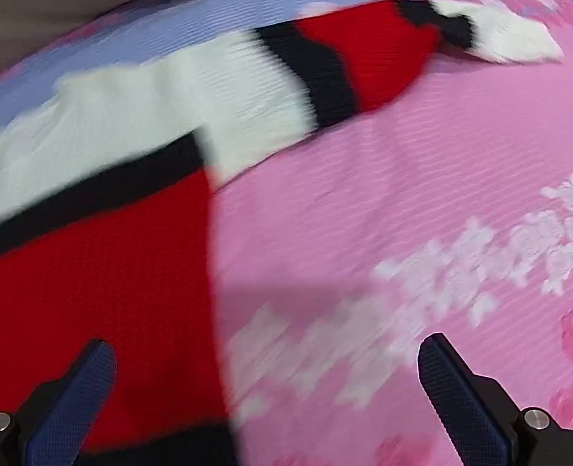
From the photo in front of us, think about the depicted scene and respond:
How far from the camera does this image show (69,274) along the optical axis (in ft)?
0.744

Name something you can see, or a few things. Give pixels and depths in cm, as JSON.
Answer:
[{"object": "sweater", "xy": [95, 266], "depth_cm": 22.6}, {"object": "sheet", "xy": [479, 205], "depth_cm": 21.6}]

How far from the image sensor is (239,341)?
19.9 centimetres

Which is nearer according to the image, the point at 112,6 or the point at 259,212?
the point at 259,212

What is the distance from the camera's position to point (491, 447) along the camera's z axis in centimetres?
6.6

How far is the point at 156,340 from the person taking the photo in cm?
19.9

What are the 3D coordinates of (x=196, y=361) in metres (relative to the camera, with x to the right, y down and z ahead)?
(-0.048, 0.069, 0.192)

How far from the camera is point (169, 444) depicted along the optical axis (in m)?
0.168

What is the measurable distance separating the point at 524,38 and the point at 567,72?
5.5cm

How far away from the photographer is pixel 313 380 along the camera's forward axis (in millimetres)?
183

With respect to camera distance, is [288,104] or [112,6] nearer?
[288,104]

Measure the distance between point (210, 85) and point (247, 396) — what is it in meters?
0.239

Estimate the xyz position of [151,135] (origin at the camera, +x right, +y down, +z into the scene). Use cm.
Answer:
(-11.0, -8.0, 28.9)

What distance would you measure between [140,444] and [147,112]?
0.264 m

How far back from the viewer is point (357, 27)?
30.2 centimetres

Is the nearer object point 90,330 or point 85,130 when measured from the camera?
point 90,330

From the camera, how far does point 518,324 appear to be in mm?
177

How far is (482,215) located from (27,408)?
0.785 ft
